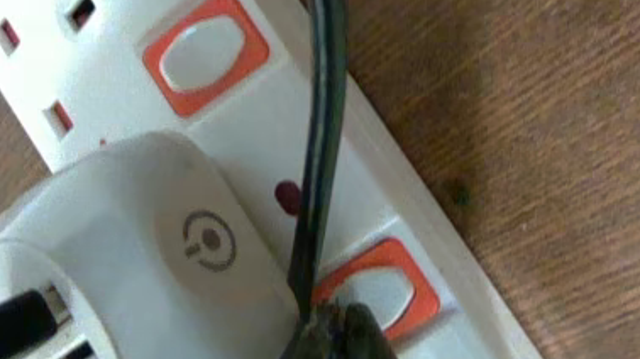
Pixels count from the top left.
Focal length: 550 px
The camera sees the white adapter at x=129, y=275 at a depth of 0.075 meters.
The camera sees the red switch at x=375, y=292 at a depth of 0.098 meters.
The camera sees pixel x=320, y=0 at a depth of 0.077 meters.
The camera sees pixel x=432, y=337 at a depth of 0.097 meters.
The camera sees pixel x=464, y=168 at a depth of 0.109 meters.
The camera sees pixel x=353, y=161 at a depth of 0.097 meters.
